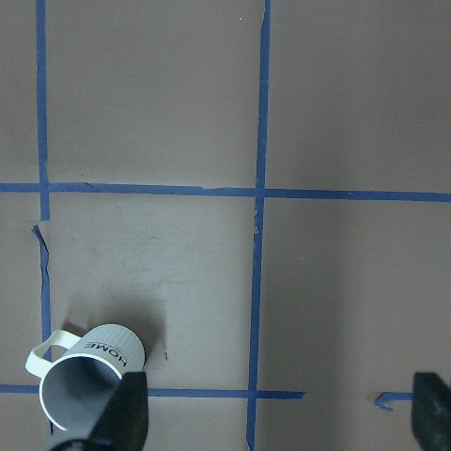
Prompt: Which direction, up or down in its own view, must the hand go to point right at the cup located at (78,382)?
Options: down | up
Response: down

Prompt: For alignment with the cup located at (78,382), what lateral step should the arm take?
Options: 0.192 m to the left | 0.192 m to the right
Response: 0.192 m to the left

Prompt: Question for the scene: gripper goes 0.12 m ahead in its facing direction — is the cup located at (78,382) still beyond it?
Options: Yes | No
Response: Yes

